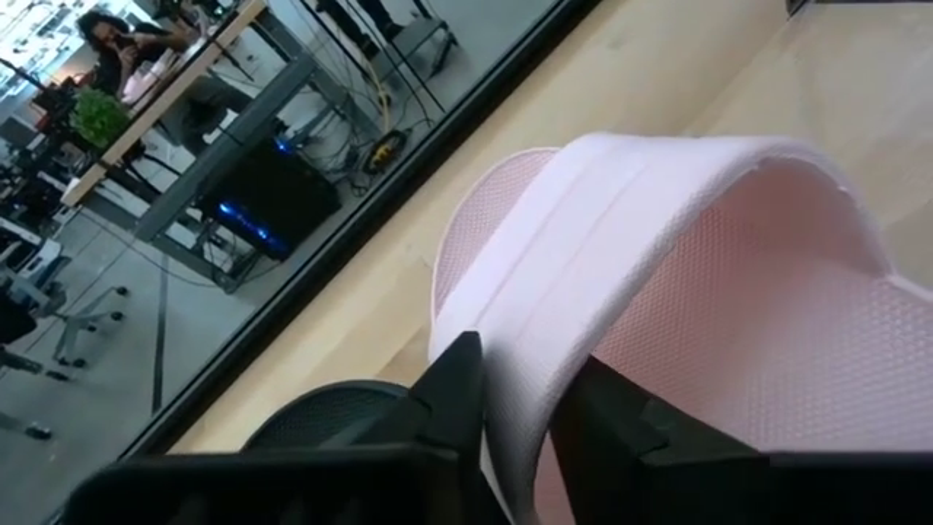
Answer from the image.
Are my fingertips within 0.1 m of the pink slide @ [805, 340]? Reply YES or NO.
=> YES
